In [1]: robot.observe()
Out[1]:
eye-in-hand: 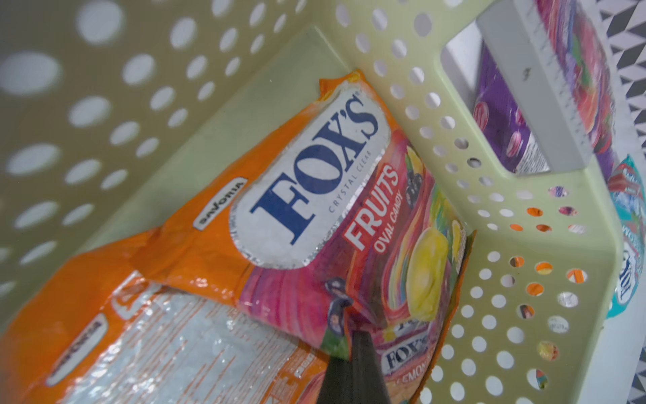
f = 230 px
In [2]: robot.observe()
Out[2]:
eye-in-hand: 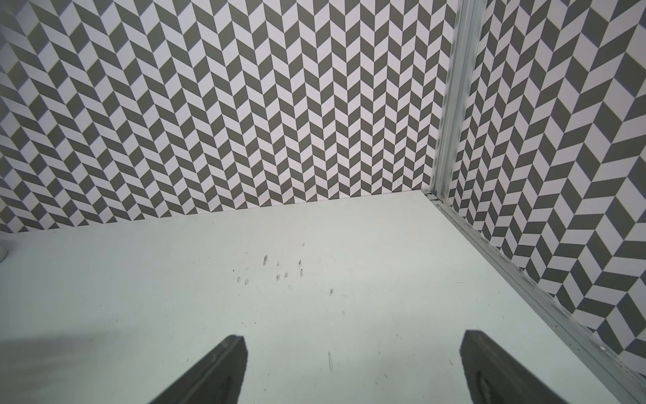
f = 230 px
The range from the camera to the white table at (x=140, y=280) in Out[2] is 0.313 m.
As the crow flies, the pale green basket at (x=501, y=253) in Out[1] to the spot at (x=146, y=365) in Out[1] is 0.206 m.
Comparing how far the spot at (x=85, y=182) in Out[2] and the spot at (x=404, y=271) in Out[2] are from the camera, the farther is the spot at (x=85, y=182) in Out[2].
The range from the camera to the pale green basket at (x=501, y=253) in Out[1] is 0.162 m.
